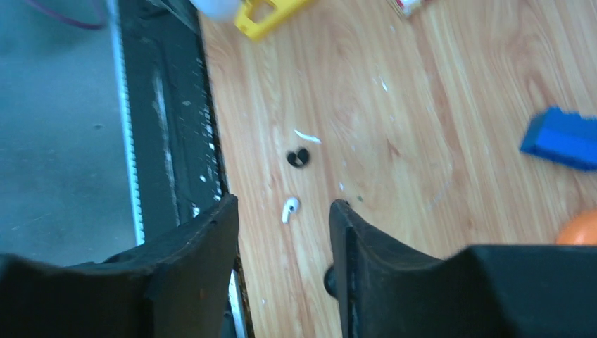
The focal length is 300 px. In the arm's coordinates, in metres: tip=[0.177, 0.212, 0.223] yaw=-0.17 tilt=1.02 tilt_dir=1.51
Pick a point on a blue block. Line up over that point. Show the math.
Blue block: at (560, 137)
Where the gripper would land: (324, 206)
Error right in the picture: about 0.225 m
Error up in the picture: about 0.060 m
Picture right, in the arm's axes = (cos(yaw), sin(yaw)) = (cos(-0.17), sin(-0.17)) = (0.986, -0.169)
Picture up, in the arm's axes = (-sin(yaw), cos(yaw)) = (0.169, 0.986)
Move = error right * picture right + error up * picture up = 0.225 * (0.986, -0.169) + 0.060 * (0.169, 0.986) = (0.232, 0.021) m
Goal = tip + move = (0.177, 0.212) + (0.232, 0.021) = (0.409, 0.233) m
Length of the move = sqrt(0.232^2 + 0.021^2) = 0.233 m
Already lined up (within 0.02 m)? 0.233 >= 0.02, so no
